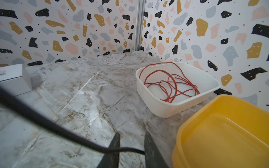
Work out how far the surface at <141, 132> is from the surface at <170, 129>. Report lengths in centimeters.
around 7.1 cm

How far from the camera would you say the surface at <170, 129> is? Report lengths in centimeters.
around 22.7 cm

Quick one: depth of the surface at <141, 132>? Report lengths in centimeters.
around 21.8 cm

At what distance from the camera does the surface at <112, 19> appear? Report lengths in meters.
around 0.537 m

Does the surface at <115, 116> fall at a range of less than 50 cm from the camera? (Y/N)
Y

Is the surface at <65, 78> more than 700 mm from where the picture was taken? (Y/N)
N

